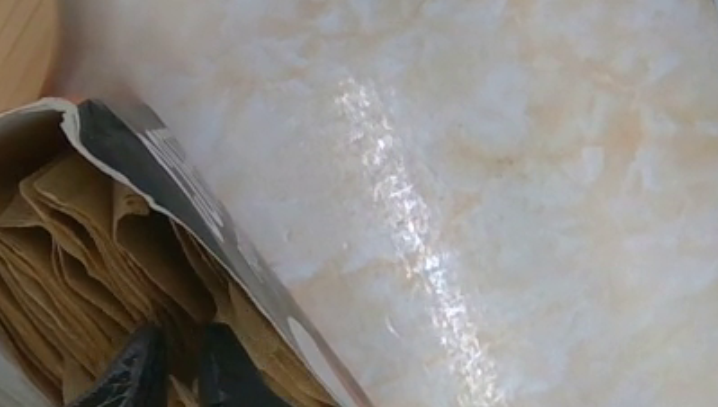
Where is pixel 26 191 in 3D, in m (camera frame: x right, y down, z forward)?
(-0.060, -0.002, 0.133)

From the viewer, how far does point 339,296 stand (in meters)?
0.264

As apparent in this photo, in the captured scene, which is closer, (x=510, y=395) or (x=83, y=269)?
(x=83, y=269)

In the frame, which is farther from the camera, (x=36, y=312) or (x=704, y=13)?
(x=704, y=13)

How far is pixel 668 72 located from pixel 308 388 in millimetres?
173

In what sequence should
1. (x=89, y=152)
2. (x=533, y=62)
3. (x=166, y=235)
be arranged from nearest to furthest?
(x=89, y=152) → (x=166, y=235) → (x=533, y=62)

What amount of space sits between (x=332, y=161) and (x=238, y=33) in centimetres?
5.1

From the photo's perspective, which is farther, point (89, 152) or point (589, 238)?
point (589, 238)

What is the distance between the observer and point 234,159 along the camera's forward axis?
0.253m

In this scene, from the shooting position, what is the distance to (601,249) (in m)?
0.277

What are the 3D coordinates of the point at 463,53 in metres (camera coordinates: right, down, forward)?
(0.032, -0.048, 0.261)

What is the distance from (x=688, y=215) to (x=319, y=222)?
12.1 centimetres

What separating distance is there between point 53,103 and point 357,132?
14.1 cm

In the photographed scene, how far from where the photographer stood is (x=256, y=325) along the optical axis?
0.498 feet

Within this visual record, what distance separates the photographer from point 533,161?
26.9cm

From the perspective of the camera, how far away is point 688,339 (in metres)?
0.285

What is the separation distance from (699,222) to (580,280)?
4.2 cm

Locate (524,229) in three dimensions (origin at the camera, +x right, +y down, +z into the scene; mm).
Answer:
(53, 9, 271)

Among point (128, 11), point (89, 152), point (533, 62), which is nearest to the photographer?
point (89, 152)

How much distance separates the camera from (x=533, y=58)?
0.265 meters

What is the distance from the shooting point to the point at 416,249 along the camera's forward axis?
26.6cm

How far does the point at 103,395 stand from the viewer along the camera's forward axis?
9.8 centimetres
